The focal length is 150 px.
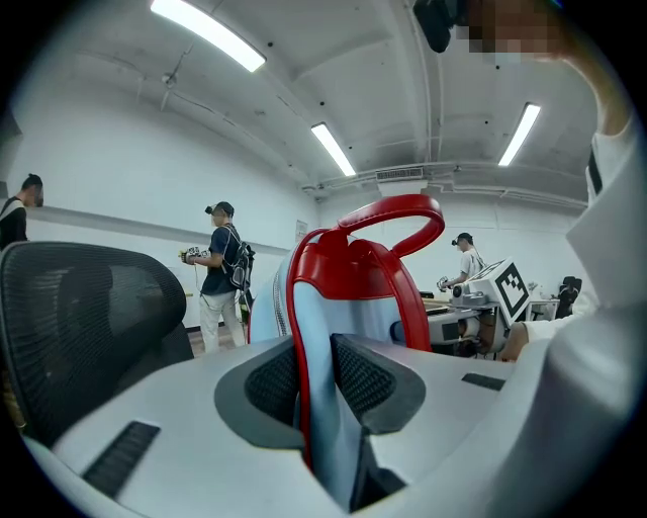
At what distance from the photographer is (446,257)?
2.87m

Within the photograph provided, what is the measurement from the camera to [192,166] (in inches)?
63.77

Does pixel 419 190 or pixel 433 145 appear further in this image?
pixel 419 190

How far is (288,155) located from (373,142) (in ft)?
5.49

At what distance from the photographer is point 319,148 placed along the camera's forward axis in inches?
102.11

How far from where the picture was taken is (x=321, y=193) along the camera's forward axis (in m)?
4.06

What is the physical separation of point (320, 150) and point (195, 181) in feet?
7.55

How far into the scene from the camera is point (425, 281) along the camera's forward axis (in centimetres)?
308.0

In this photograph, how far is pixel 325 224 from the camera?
432.6 centimetres

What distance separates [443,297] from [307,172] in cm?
368.9

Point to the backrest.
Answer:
[81,323]

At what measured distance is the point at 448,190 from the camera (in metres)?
2.57

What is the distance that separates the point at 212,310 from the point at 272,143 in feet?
9.13

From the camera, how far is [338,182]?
342.4 cm

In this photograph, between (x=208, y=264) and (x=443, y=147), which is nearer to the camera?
(x=208, y=264)

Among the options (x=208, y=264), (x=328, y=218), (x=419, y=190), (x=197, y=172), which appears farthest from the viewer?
(x=328, y=218)

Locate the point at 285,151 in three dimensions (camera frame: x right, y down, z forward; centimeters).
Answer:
(-71.8, -211.8, 257.2)

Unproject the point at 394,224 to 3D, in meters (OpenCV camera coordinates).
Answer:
(1.745, -0.858, 3.431)
